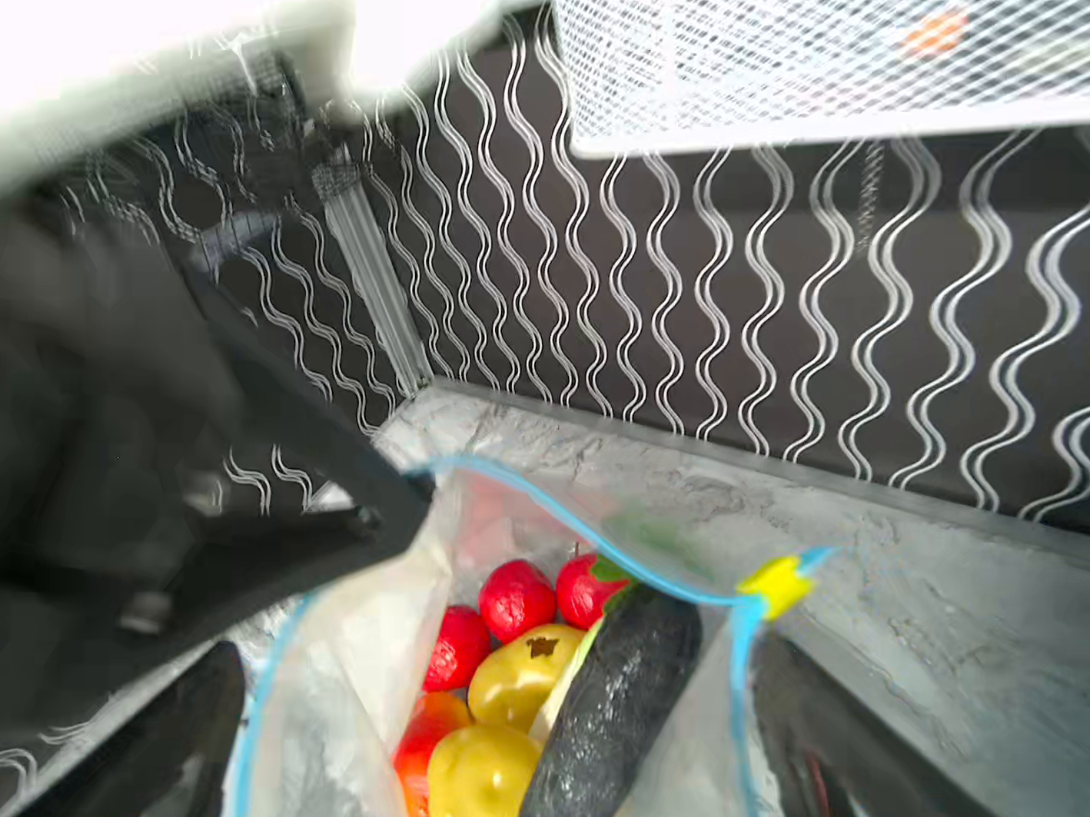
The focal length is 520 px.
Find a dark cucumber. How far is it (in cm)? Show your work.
Position in the image: (637, 668)
Edge pixels: (562, 705), (649, 750)
Apparent span = sqrt((649 - 562)**2 + (750 - 705)**2) = 98 px
Real span ~ 4.0 cm
Depth = focal length * real span / apparent span = 520 * 4.0 / 98 = 21.2 cm
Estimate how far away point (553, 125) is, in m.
0.451
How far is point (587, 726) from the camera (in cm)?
21.9
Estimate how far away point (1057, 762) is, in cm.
27.9
